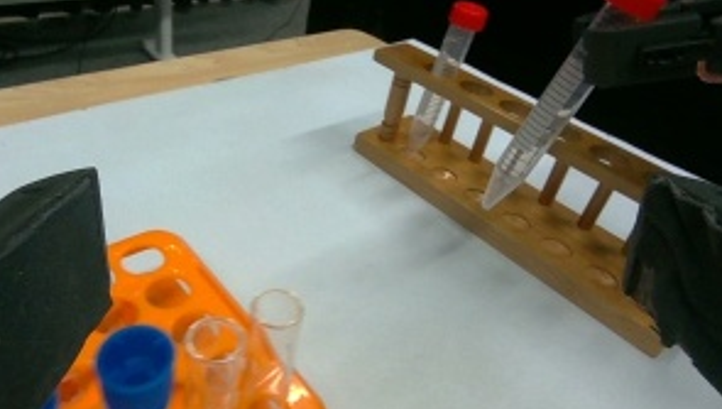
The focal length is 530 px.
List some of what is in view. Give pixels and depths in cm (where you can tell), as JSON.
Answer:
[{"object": "wooden test-tube rack", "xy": [520, 211], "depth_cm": 37.1}, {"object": "blue-capped tube", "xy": [133, 378]}]

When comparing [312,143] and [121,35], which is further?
[121,35]

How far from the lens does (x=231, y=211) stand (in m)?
0.33

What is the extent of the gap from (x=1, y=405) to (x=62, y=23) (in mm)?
2243

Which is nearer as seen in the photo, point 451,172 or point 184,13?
point 451,172

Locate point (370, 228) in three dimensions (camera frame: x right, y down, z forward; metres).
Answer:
(0.006, 0.015, 0.349)

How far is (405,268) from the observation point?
1.072 ft

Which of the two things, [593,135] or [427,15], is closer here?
[593,135]

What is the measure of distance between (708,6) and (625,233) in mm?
198

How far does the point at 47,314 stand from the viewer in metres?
0.07

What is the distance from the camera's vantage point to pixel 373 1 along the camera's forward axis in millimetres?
1367

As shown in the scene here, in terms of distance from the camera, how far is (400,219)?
36.3cm

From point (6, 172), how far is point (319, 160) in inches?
8.30

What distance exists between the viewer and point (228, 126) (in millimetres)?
413

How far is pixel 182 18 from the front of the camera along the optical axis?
6.972 ft

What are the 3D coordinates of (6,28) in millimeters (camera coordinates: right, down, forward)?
(-1274, -632, 1763)

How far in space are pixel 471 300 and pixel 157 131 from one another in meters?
0.25

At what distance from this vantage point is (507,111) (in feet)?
1.11
